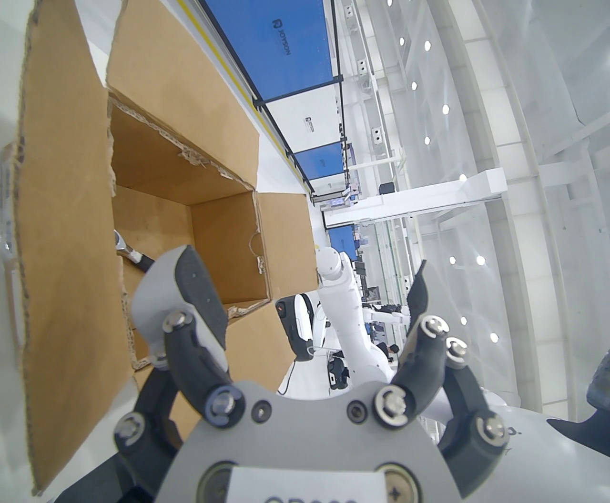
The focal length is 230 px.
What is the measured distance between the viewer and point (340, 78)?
2613mm

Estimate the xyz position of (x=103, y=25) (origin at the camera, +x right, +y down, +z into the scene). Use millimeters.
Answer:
(-965, -1047, 923)

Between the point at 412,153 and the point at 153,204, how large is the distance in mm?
6788

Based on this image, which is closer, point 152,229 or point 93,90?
point 93,90

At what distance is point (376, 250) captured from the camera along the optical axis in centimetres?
695.3

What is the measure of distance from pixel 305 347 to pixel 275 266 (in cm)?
201.9

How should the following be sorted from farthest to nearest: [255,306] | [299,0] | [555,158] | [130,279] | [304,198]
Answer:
1. [555,158]
2. [299,0]
3. [304,198]
4. [255,306]
5. [130,279]

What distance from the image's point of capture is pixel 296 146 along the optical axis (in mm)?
3905

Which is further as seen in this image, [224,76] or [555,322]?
[555,322]

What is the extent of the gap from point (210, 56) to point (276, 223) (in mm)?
2322

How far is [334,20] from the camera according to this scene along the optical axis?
196.2 centimetres

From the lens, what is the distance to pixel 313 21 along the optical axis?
1.936 meters

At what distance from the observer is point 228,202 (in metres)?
0.471

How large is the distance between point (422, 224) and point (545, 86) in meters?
3.644

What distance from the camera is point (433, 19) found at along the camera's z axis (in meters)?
4.731

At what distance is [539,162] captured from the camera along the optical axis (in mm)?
4095

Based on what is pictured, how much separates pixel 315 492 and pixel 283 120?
12.245 ft

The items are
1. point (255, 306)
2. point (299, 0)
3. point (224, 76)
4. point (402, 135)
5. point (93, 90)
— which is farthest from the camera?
point (402, 135)

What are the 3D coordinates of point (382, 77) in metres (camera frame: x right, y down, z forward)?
(1.909, -4.665, 5.905)

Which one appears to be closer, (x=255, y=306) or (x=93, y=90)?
(x=93, y=90)

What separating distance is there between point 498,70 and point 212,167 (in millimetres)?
6625

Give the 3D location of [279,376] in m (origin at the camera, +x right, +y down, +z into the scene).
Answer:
(-0.051, 0.202, 0.363)

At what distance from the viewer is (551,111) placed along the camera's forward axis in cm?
359.8
